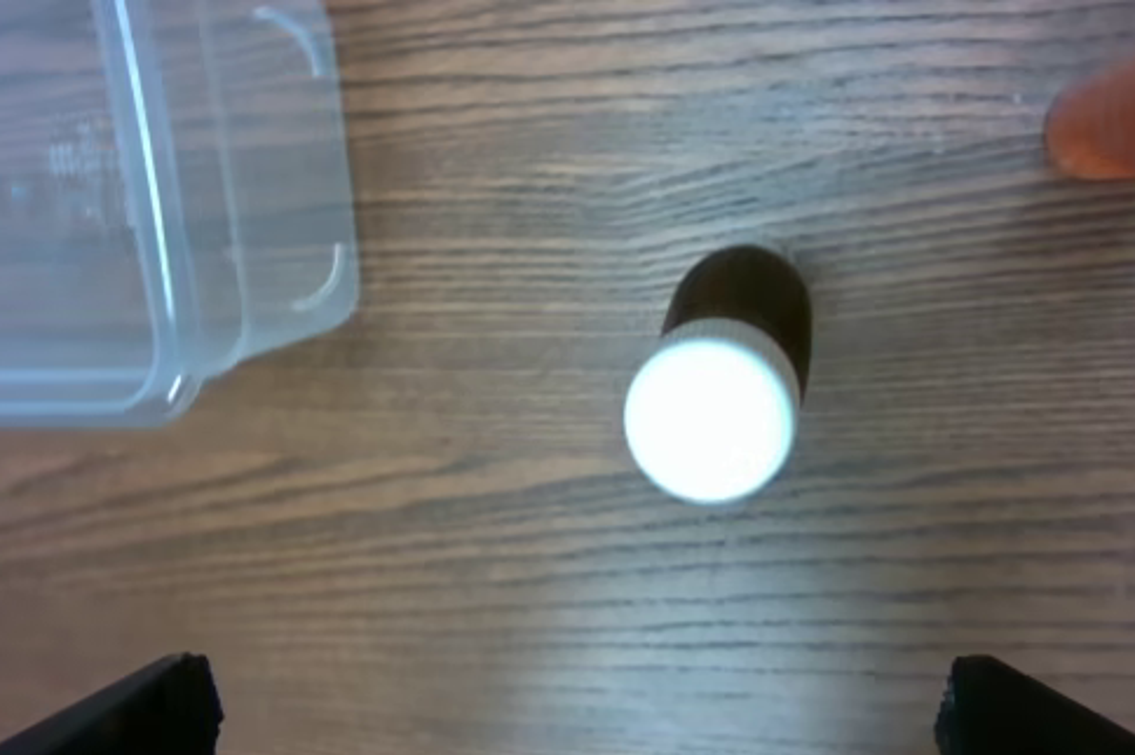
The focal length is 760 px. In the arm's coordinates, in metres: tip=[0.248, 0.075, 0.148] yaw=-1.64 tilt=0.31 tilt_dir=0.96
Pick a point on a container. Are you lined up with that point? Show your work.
Container: at (92, 221)
Where the gripper would land: (701, 399)
Gap right in the image ≈ -0.237 m
Gap up in the image ≈ 0.053 m
Image right, in the arm's axes = (cos(yaw), sin(yaw)) = (cos(-1.64), sin(-1.64)) = (-0.069, -0.998)
Image up, in the arm's axes = (-sin(yaw), cos(yaw)) = (0.998, -0.069)
Move = gap right × image right + gap up × image up = -0.237 × (-0.069, -0.998) + 0.053 × (0.998, -0.069) = (0.069, 0.233) m
Target = tip + move = (0.248, 0.075) + (0.069, 0.233) = (0.317, 0.308) m
Length of the move = √(0.069² + 0.233²) = 0.243 m
Lined up (within 0.02 m)? 0.243 ≥ 0.02, so no
